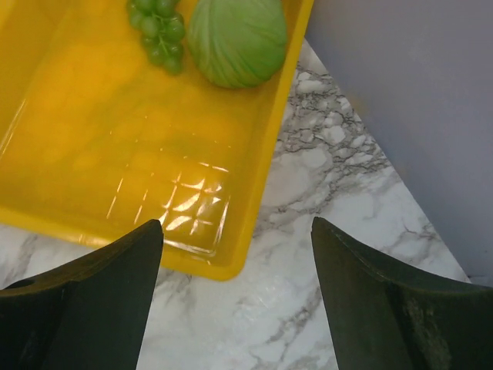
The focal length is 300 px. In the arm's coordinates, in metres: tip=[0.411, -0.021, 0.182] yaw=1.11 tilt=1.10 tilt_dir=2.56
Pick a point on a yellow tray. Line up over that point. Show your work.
Yellow tray: at (113, 144)
Spot straight below the gripper: (205, 240)
Gap right in the image ~ -0.092 m
Gap up in the image ~ 0.091 m
Image right, in the arm's axes = (cos(yaw), sin(yaw)) = (cos(1.11), sin(1.11)) = (0.445, 0.896)
Image up, in the arm's axes = (-sin(yaw), cos(yaw)) = (-0.896, 0.445)
Move = gap right * image right + gap up * image up = -0.092 * (0.445, 0.896) + 0.091 * (-0.896, 0.445) = (-0.122, -0.042) m
Target = tip + move = (0.411, -0.021) + (-0.122, -0.042) = (0.289, -0.063) m
Distance to move = sqrt((-0.122)**2 + (-0.042)**2) = 0.129 m
Lined up already (within 0.02 m)? 0.129 >= 0.02, so no
